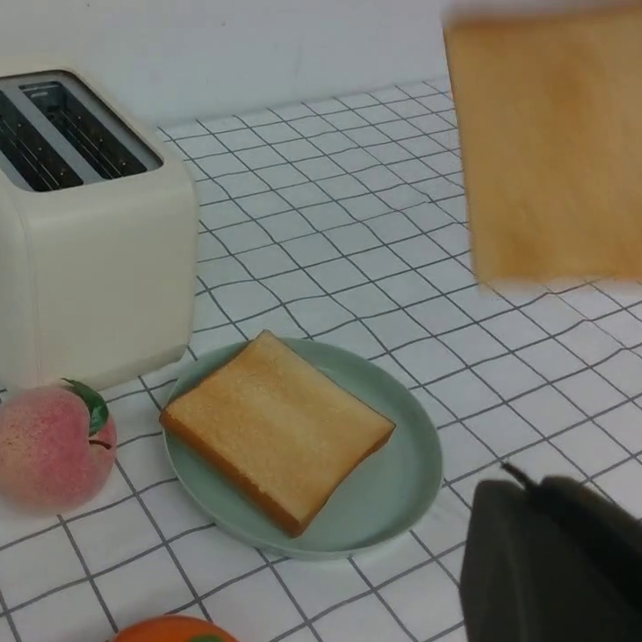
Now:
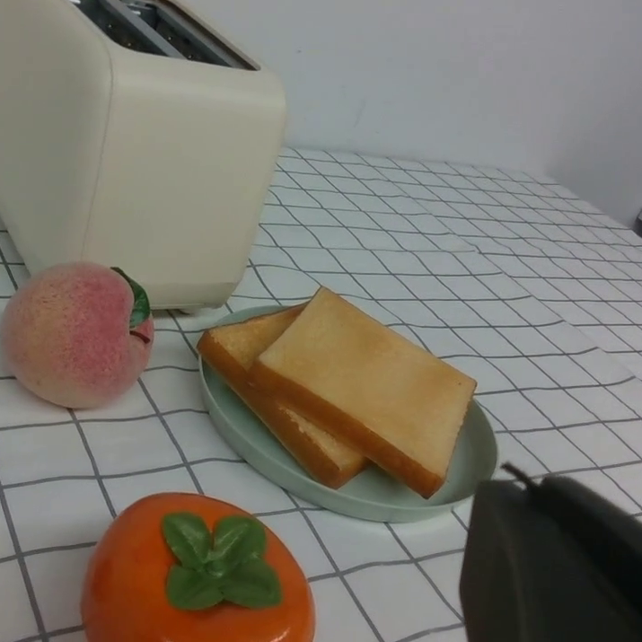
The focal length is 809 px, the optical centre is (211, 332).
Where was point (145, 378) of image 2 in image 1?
[120, 455]
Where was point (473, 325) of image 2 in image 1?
[426, 298]
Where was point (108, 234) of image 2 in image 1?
[57, 349]
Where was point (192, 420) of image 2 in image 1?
[166, 491]
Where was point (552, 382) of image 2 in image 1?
[503, 347]
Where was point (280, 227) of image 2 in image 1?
[232, 229]
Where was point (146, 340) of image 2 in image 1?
[109, 445]
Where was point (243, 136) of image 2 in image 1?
[162, 236]
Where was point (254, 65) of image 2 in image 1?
[158, 154]
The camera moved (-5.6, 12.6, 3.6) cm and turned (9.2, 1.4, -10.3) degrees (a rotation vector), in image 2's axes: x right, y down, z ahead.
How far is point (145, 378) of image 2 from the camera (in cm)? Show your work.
Same point in image 1: (120, 455)
Lens distortion: small
Without the rotation = (120, 455) rotated by (-9.2, -1.4, 10.3) degrees = (63, 571)
Parallax in y = 571 - 378 = 193 px
Pixels from centre = 571 - 332 = 239 px
Depth = (focal length · move down - pixels from centre · move ahead) / parallax = (809 · 12.6 - 239 · 3.6) / 193 = (10193.4 - 860.4) / 193 = 9333 / 193 = 48.4 cm
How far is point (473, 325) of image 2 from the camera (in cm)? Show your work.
Same point in image 1: (426, 298)
Lens distortion: small
Without the rotation = (426, 298) rotated by (-9.2, -1.4, 10.3) degrees = (398, 465)
Parallax in y = 465 - 325 = 140 px
Pixels from centre = 465 - 332 = 133 px
Depth = (focal length · move down - pixels from centre · move ahead) / parallax = (809 · 12.6 - 133 · 3.6) / 140 = (10193.4 - 478.8) / 140 = 9714.6 / 140 = 69.4 cm
